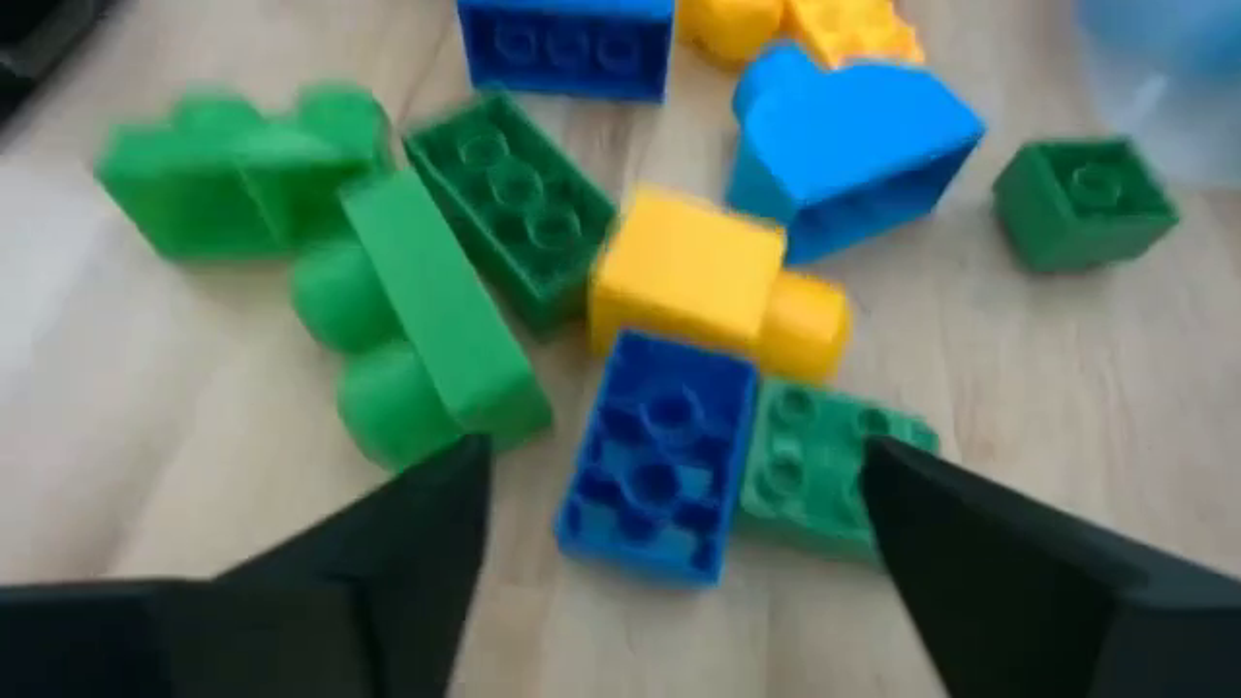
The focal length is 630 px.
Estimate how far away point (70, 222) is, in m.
0.170
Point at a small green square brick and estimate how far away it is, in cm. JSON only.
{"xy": [799, 505], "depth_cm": 12.6}
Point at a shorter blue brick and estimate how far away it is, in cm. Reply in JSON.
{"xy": [563, 47], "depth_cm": 18.9}
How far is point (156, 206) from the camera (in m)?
0.149
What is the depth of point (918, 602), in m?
0.089
